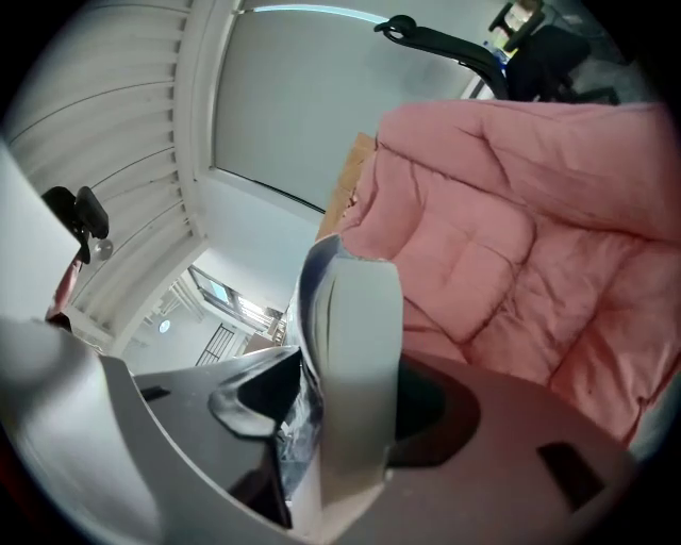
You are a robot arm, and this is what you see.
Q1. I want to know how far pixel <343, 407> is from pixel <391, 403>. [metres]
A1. 0.028 metres.

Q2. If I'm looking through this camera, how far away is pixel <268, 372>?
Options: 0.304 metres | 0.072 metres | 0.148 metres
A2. 0.072 metres

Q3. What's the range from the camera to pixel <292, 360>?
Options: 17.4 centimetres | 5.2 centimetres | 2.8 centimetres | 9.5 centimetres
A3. 9.5 centimetres

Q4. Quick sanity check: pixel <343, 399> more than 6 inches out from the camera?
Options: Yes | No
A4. No

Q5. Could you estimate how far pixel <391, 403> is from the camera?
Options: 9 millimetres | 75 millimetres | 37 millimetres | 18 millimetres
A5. 75 millimetres

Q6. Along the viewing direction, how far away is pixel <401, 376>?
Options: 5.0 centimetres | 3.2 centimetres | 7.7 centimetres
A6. 7.7 centimetres

